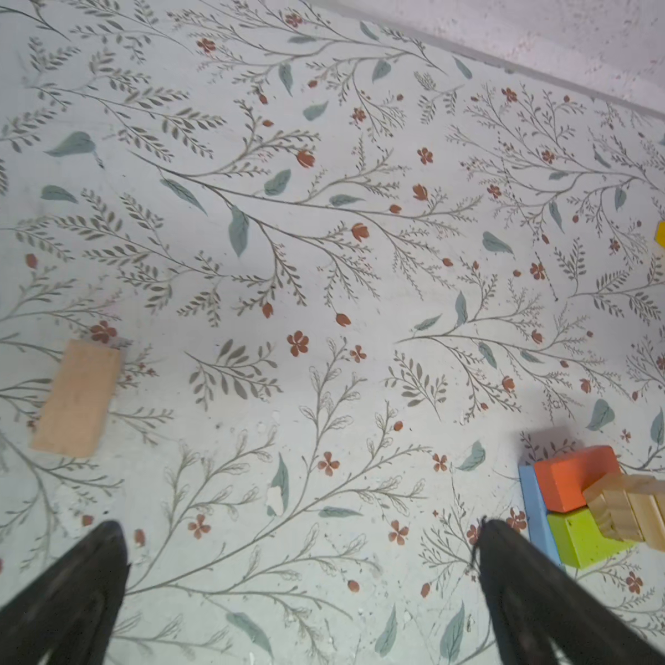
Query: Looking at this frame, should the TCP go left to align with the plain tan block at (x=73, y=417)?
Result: yes
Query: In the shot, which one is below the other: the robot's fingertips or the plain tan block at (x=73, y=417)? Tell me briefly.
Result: In the shot, the robot's fingertips are below the plain tan block at (x=73, y=417).
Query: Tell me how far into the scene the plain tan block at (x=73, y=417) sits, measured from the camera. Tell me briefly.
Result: It's 21.0 centimetres away.
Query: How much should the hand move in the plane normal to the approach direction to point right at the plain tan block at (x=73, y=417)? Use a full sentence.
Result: It's 12.8 centimetres left and 4.7 centimetres down in the gripper's frame.
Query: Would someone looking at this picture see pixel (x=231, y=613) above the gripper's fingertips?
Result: No.
